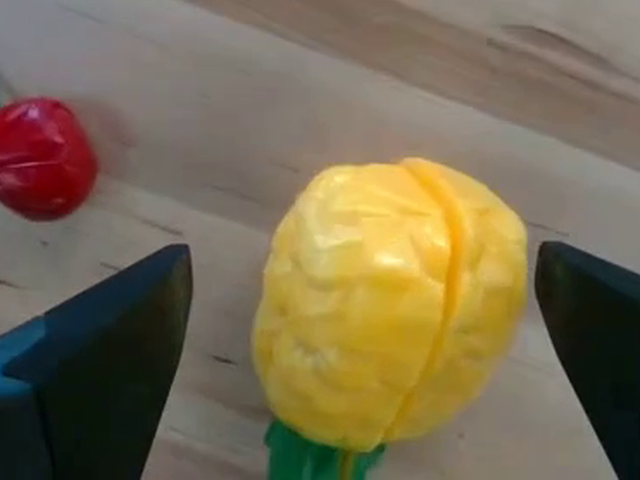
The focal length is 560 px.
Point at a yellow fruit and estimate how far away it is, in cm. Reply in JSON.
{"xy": [392, 303], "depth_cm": 8.4}
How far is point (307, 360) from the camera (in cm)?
8.9
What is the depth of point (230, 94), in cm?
13.0
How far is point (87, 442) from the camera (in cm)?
6.9
